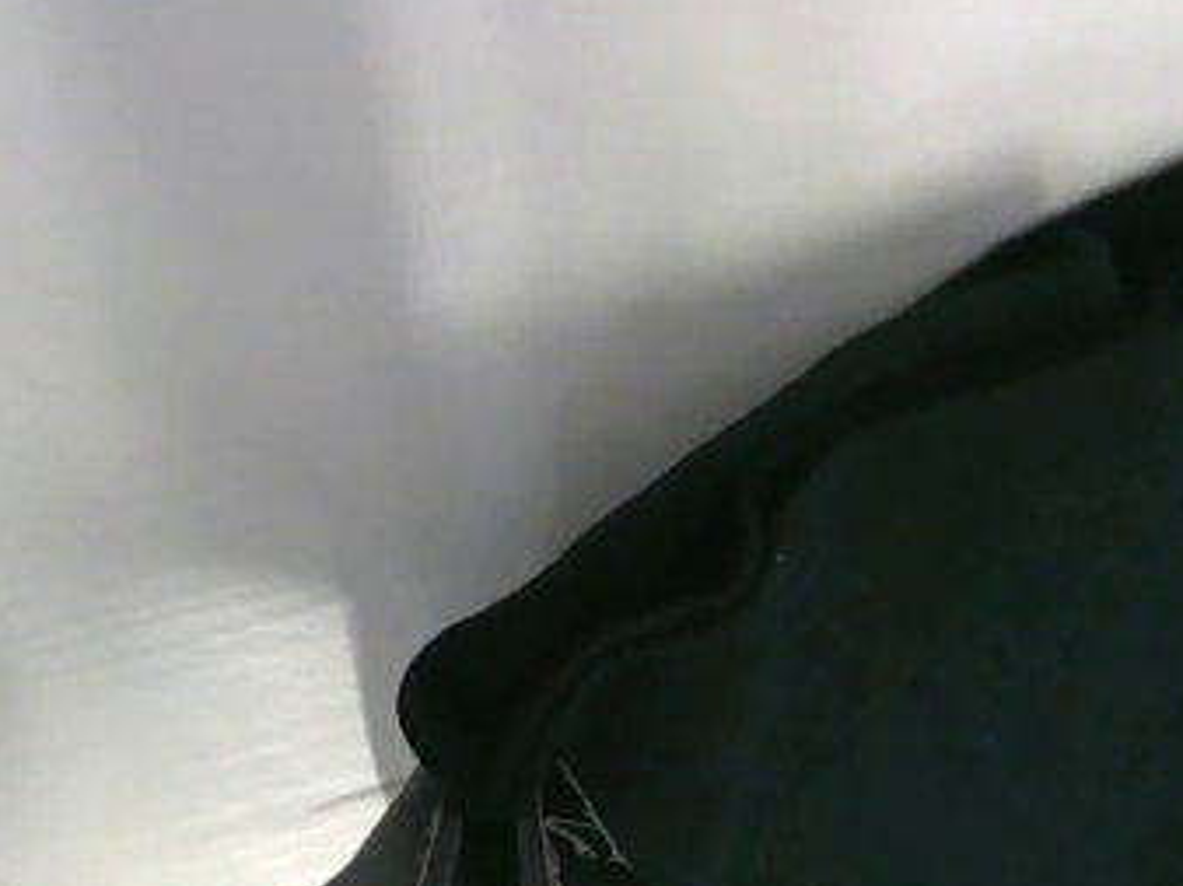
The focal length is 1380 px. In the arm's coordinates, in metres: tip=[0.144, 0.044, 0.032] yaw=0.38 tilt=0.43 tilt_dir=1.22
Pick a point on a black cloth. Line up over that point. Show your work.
Black cloth: at (1121, 653)
Where the gripper would land: (480, 763)
Gap right in the picture ≈ 0.095 m
Gap up in the picture ≈ -0.010 m (as if seen from straight overhead; perspective puts the point's pixel above the landing spot)
Picture right, in the arm's axes = (cos(yaw), sin(yaw)) = (cos(0.38), sin(0.38)) = (0.929, 0.371)
Picture up, in the arm's axes = (-sin(yaw), cos(yaw)) = (-0.371, 0.929)
Move = gap right × picture right + gap up × picture up = 0.095 × (0.929, 0.371) + (-0.010) × (-0.371, 0.929) = (0.092, 0.026) m
Goal = tip + move = (0.144, 0.044) + (0.092, 0.026) = (0.236, 0.070) m
Distance to move = √(0.092² + 0.026²) = 0.096 m
Already lined up (within 0.02 m)? 0.096 ≥ 0.02, so no
